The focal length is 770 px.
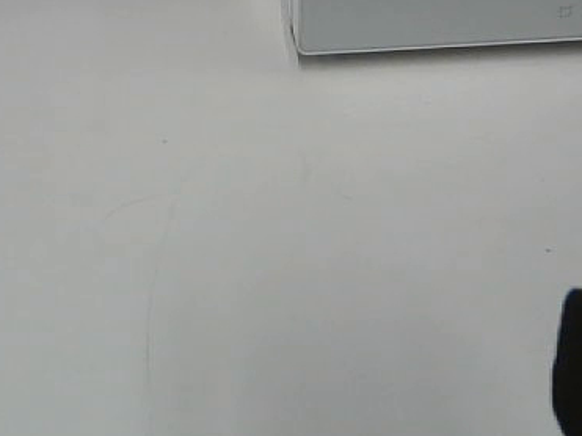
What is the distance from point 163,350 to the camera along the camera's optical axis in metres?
0.398

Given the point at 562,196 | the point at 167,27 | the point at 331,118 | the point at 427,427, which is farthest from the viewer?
the point at 167,27

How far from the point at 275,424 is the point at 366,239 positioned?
0.122 meters

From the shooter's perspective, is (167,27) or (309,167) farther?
(167,27)

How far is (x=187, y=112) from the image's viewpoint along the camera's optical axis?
1.668 feet

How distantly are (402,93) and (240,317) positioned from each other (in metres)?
0.203

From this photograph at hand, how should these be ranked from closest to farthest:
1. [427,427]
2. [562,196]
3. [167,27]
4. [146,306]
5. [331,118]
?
1. [427,427]
2. [146,306]
3. [562,196]
4. [331,118]
5. [167,27]

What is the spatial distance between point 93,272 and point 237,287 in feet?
0.267

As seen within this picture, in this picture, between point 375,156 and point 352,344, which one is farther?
point 375,156

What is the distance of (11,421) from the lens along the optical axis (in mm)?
373

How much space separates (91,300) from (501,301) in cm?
21.8

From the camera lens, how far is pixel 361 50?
1.728 ft

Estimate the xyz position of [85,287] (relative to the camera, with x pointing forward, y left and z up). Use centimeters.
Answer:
(42.0, 11.2, -3.8)

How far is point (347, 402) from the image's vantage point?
1.254 ft

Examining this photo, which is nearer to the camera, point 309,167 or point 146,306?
point 146,306

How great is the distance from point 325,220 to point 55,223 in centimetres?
15.8

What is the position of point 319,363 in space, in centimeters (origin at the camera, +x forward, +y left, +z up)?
(39.5, -1.4, -7.3)

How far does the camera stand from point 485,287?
1.394ft

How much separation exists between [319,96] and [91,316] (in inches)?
8.38

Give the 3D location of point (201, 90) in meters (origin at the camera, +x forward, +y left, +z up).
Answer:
(0.522, 0.061, 0.087)

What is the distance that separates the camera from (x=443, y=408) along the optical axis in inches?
15.03

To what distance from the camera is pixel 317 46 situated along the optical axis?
1.696 ft

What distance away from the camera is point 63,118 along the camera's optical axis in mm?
503
